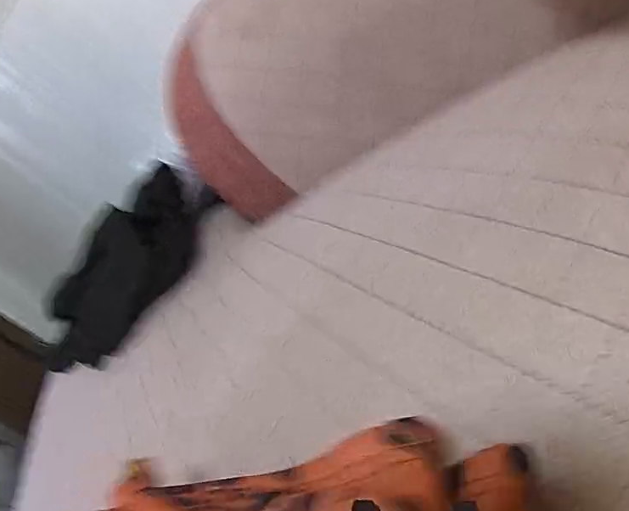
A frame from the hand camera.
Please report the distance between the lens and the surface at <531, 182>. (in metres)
0.286m

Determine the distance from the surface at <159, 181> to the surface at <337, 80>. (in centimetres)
25.4cm

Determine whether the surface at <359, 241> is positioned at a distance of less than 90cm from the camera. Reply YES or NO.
YES

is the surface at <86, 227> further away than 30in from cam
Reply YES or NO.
YES

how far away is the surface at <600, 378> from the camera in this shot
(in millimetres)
182mm

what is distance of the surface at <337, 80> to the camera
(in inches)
18.8in

